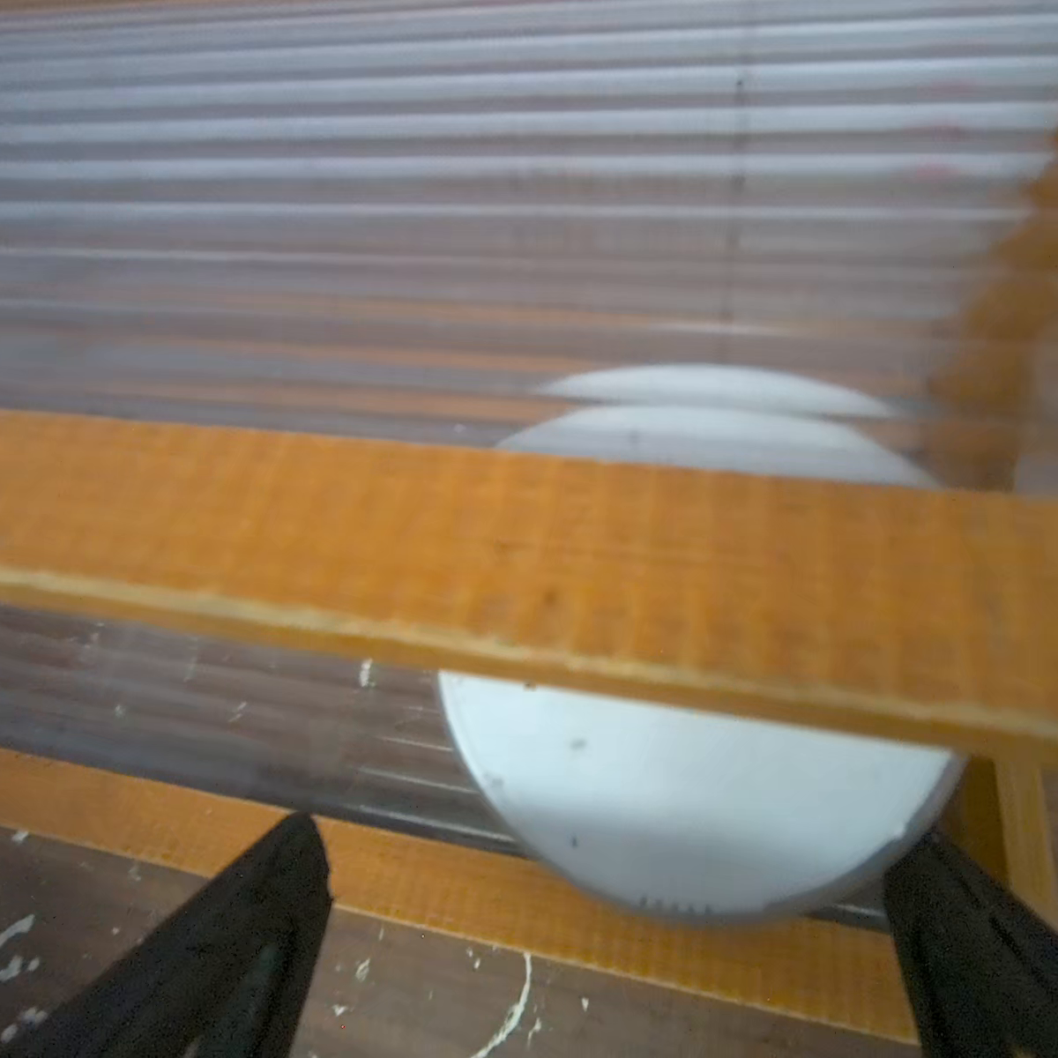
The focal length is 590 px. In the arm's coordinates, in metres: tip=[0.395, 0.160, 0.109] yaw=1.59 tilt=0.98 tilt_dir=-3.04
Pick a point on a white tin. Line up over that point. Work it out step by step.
White tin: at (689, 797)
Where the gripper would land: (600, 852)
Error right in the picture ~ 0.014 m
Error up in the picture ~ 0.006 m
Picture right, in the arm's axes = (cos(yaw), sin(yaw)) = (cos(1.59), sin(1.59)) = (-0.019, 1.000)
Picture up, in the arm's axes = (-sin(yaw), cos(yaw)) = (-1.000, -0.019)
Move = error right * picture right + error up * picture up = 0.014 * (-0.019, 1.000) + 0.006 * (-1.000, -0.019) = (-0.006, 0.014) m
New position = tip + move = (0.395, 0.160) + (-0.006, 0.014) = (0.389, 0.174) m
Distance to move = sqrt((-0.006)**2 + 0.014**2) = 0.015 m
Lined up to begin with (within 0.02 m)? 0.015 < 0.02, so yes
